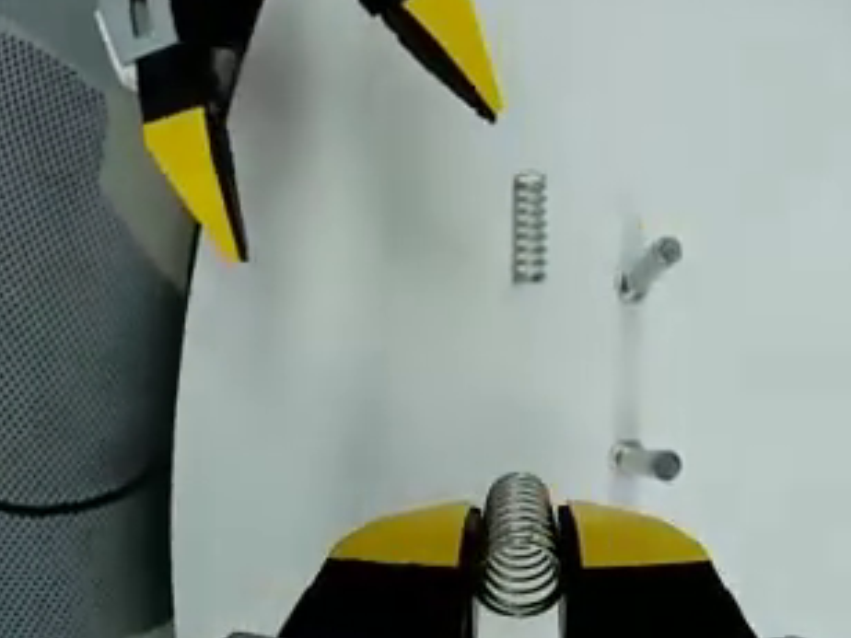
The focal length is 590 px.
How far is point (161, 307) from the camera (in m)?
0.275
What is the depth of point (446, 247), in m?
0.276
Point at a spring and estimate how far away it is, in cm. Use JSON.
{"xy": [526, 186], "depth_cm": 28.3}
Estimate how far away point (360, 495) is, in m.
0.239
